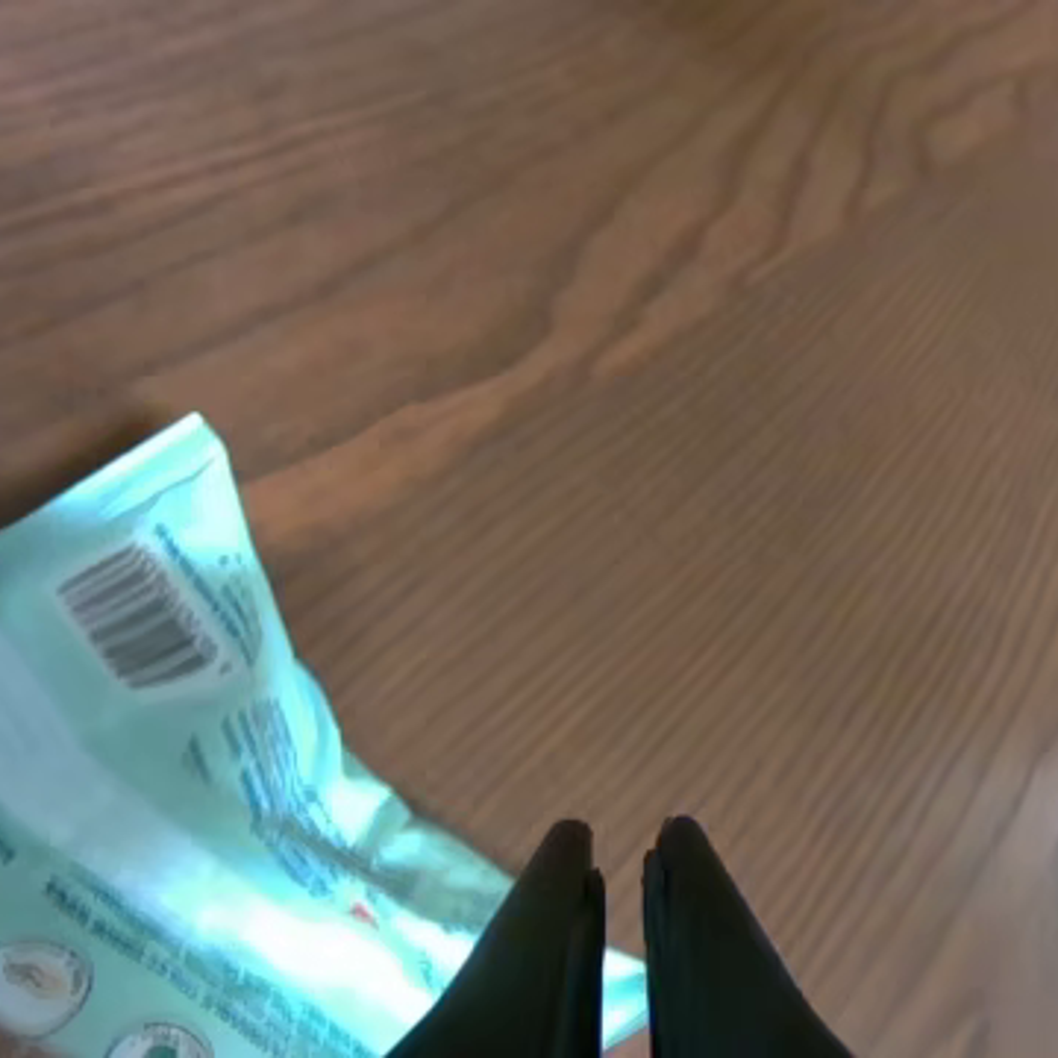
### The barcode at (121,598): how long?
It's 2.0 centimeters long.

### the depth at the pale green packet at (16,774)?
Approximately 12.4 centimeters.

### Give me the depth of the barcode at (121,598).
Approximately 13.8 centimeters.

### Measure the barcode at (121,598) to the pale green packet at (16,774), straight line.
They're about 2.7 centimeters apart.

